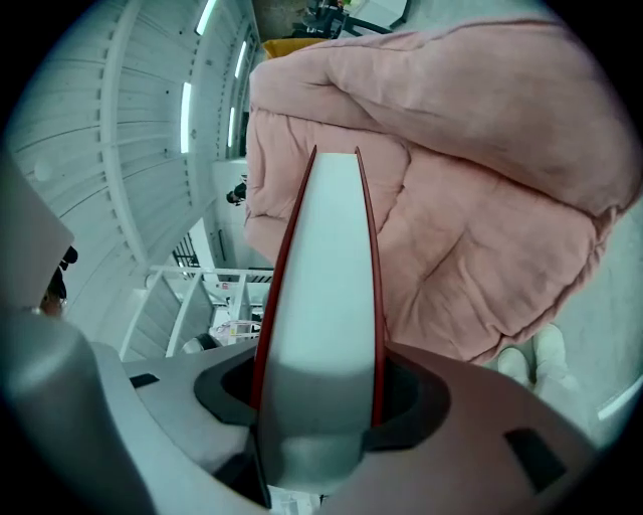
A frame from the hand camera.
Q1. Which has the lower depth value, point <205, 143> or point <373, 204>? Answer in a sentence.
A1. Of point <373, 204> and point <205, 143>, the one nearer the lens is point <373, 204>.

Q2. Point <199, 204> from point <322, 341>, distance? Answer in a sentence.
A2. A straight line from point <199, 204> to point <322, 341> would be 4.489 meters long.

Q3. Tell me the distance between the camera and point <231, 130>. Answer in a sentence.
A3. The estimated depth of point <231, 130> from the camera is 3.305 meters.

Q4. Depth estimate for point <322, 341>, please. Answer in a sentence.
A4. Point <322, 341> is at a depth of 0.076 meters.

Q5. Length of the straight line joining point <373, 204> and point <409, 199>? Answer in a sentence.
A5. The real-world distance between point <373, 204> and point <409, 199> is approximately 0.103 meters.

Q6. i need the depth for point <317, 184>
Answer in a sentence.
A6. The picture puts point <317, 184> at a depth of 0.120 meters.

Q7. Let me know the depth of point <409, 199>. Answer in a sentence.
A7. Point <409, 199> lies at roughly 0.318 meters from the camera.

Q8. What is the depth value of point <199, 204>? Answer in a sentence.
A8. Measured from the camera, point <199, 204> is 3.061 meters away.

